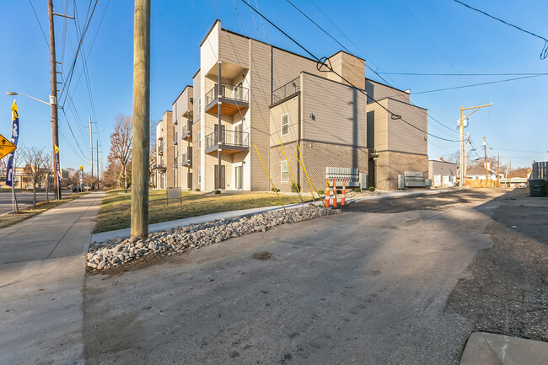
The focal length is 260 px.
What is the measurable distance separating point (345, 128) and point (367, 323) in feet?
62.6

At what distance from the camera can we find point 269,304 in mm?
2975

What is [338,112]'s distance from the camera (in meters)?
19.9

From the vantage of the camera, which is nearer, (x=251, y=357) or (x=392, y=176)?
(x=251, y=357)

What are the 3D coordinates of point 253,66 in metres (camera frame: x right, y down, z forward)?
(-1.72, -9.67, 21.28)

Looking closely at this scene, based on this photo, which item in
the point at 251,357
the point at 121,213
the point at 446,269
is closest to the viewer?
the point at 251,357

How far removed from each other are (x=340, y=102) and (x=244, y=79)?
8255mm

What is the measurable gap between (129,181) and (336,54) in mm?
33964

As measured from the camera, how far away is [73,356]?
2.18 meters

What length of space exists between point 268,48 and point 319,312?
23.3m

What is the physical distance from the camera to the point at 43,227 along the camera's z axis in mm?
8109

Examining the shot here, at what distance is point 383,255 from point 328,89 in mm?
17050

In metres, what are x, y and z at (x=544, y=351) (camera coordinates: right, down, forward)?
(2.05, 1.28, 1.94)

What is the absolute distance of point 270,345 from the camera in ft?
7.36

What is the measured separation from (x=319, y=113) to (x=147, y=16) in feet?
47.6

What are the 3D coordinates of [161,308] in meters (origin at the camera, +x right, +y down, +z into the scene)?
(-1.32, 1.48, 3.01)

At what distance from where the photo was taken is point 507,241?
5.00 m

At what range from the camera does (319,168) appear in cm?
1845

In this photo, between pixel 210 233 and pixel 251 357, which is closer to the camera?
pixel 251 357

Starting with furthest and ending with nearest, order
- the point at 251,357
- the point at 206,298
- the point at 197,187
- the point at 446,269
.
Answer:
the point at 197,187
the point at 446,269
the point at 206,298
the point at 251,357

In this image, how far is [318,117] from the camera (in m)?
18.6

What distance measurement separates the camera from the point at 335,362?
6.54ft

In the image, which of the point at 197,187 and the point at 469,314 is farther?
the point at 197,187
